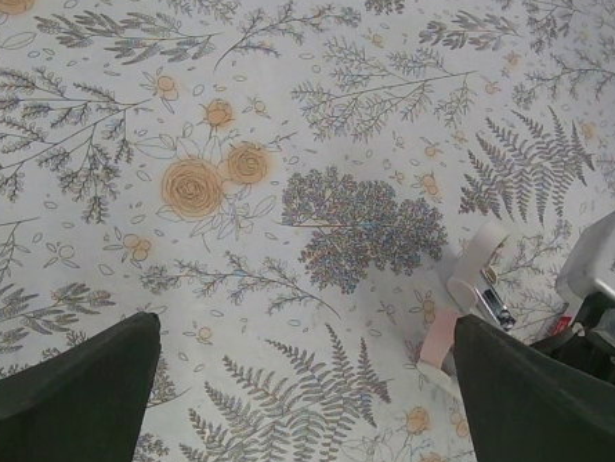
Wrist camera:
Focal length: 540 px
Who's farther from the camera here, the point at x=206, y=126 or the point at x=579, y=364? Answer: the point at x=206, y=126
Who's farther from the camera here, the point at x=238, y=94 or the point at x=35, y=342? Answer: the point at x=238, y=94
Who's farther from the camera here, the point at x=61, y=150 or the point at x=22, y=451? Answer: the point at x=61, y=150
